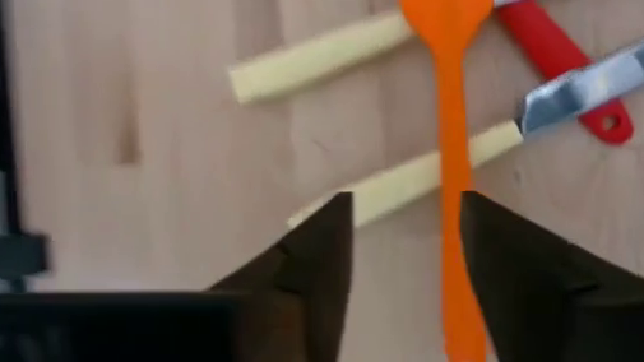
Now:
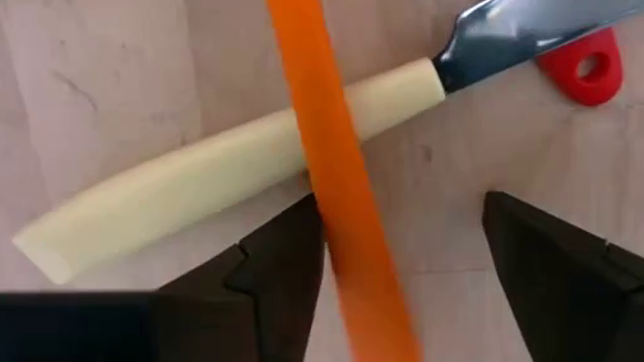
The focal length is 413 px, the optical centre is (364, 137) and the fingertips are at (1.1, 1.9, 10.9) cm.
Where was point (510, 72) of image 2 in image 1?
[563, 127]
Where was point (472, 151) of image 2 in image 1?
[545, 175]
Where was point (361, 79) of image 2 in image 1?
[475, 136]
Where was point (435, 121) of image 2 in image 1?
[520, 157]
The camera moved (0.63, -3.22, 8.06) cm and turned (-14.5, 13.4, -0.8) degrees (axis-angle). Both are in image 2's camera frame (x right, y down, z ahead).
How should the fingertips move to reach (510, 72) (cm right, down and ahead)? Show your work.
Match in image 1: (563, 127)
Lens distortion: small
Corrected for the turn = (563, 127) rotated by (14.5, -13.4, 0.8) degrees = (460, 26)
Disparity in x = 460 - 510 = -50 px
Pixels from centre = 460 - 364 = 96 px
Depth = (focal length * move right - pixels from centre * move ahead) / disparity = (413 * 0.63 - 96 * 8.06) / (-50) = (260.19 - 773.76) / (-50) = -513.57 / (-50) = 10.3 cm
Right of the camera = (x - centre x) * depth / focal length = (510 - 364) * 10.3 / 413 = 3.6 cm
Down from the camera = (y - centre y) * depth / focal length = (72 - 137) * 10.3 / 413 = -1.6 cm
Offset = (right, down, depth) - fingertips = (3.6, -1.6, 10.3) - (1.1, 1.9, 10.9) = (2.5, -3.5, -0.6) cm
Would the fingertips close on that exact spot? no
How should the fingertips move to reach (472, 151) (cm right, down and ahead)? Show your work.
Match in image 1: (545, 175)
Lens distortion: small
Corrected for the turn = (545, 175) rotated by (14.5, -13.4, 0.8) degrees = (440, 72)
Disparity in y = 72 - 151 = -79 px
Pixels from centre = 72 - 137 = -65 px
Depth = (focal length * move down - pixels from centre * move ahead) / disparity = (413 * (-3.22) - (-65) * 8.06) / (-79) = (-1329.86 - (-523.9)) / (-79) = -805.96 / (-79) = 10.2 cm
Right of the camera = (x - centre x) * depth / focal length = (472 - 364) * 10.2 / 413 = 2.7 cm
Down from the camera = (y - centre y) * depth / focal length = (151 - 137) * 10.2 / 413 = 0.3 cm
Offset = (right, down, depth) - fingertips = (2.7, 0.3, 10.2) - (1.1, 1.9, 10.9) = (1.6, -1.6, -0.7) cm
Would the fingertips close on that exact spot? maybe
